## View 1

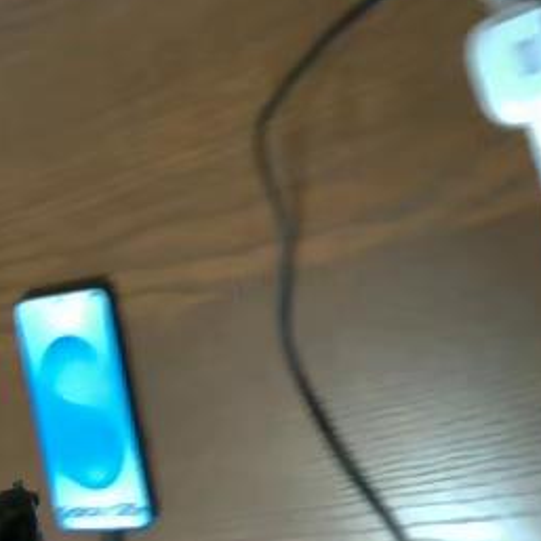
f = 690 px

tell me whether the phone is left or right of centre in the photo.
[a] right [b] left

b

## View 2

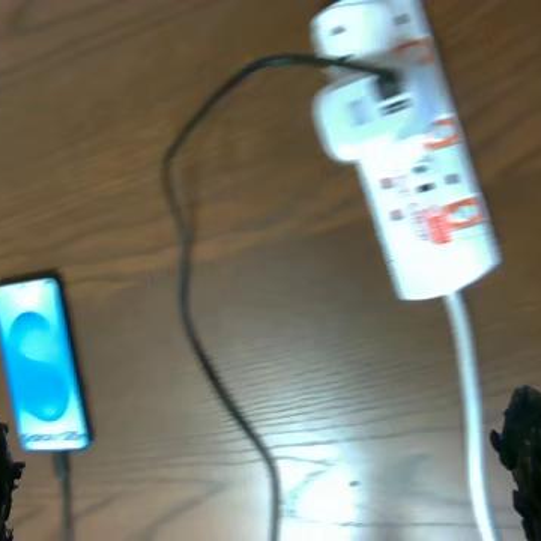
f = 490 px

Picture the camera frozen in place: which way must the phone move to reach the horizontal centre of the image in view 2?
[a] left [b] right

b

